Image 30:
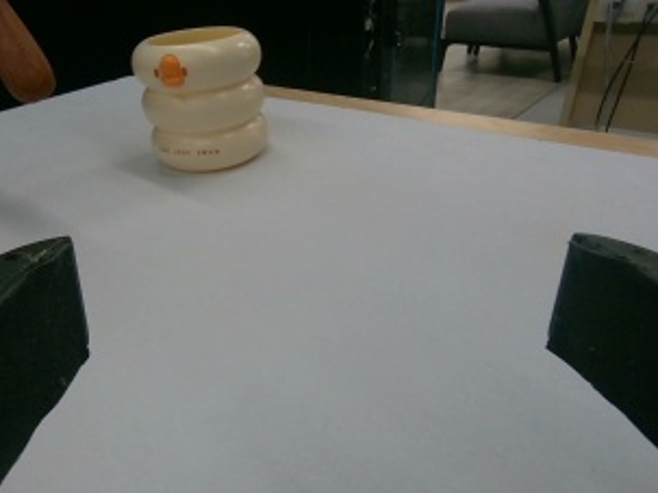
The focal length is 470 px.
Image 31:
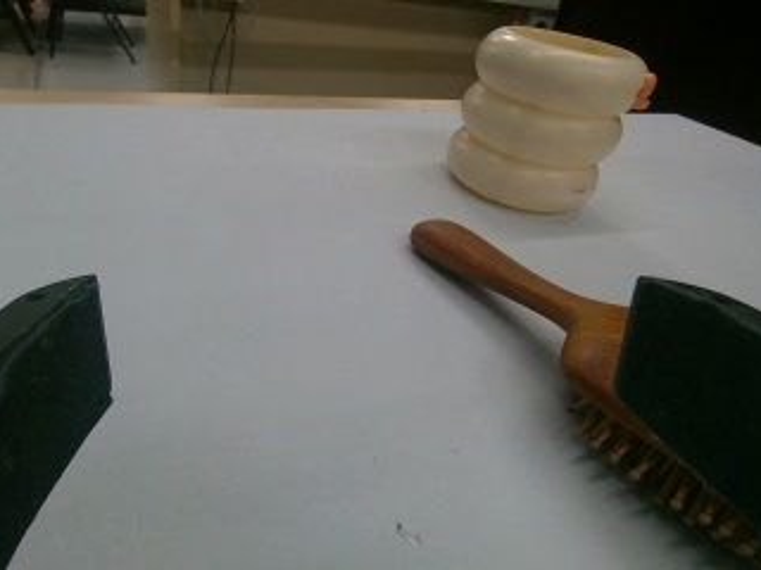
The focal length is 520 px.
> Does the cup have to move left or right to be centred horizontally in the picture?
Left
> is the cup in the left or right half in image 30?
Left
